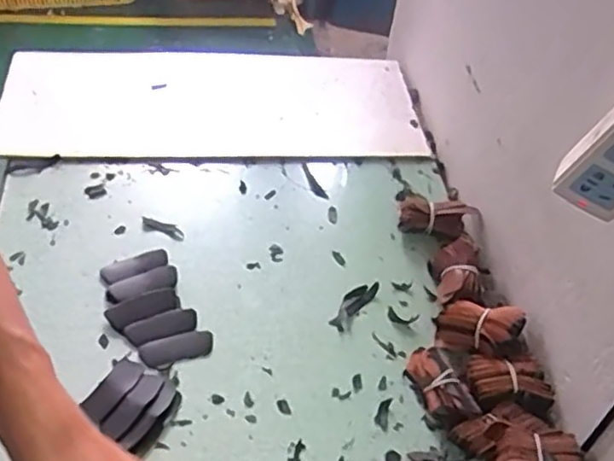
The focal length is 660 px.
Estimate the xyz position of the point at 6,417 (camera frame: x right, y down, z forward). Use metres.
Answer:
(-0.150, 0.093, 0.323)

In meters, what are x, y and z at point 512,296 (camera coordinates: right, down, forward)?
(0.215, 0.069, 0.694)

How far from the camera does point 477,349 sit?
647 mm

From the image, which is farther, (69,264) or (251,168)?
(251,168)

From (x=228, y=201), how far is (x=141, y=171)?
11.0 cm

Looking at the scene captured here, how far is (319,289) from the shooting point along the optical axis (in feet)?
2.311

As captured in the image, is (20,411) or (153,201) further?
(153,201)

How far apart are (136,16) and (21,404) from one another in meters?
2.097

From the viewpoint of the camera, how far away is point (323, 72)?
0.938 metres

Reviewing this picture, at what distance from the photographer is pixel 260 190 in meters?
0.786

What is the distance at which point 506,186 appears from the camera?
70.1cm

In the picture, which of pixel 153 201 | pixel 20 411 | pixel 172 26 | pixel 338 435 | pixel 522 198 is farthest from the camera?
pixel 172 26

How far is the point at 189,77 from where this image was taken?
878 millimetres

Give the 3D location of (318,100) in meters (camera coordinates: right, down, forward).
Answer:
(0.016, -0.180, 0.908)

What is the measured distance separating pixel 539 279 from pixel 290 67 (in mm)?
469

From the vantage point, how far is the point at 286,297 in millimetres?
694

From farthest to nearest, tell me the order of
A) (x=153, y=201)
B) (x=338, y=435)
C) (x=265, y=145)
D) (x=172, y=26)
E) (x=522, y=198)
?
(x=172, y=26) > (x=265, y=145) > (x=153, y=201) > (x=522, y=198) > (x=338, y=435)

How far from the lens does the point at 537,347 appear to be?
0.650m

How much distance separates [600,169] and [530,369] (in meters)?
0.241

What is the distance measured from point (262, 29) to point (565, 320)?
1.868 metres

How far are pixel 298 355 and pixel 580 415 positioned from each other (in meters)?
0.259

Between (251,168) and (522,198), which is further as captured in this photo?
(251,168)

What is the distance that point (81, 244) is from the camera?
695mm
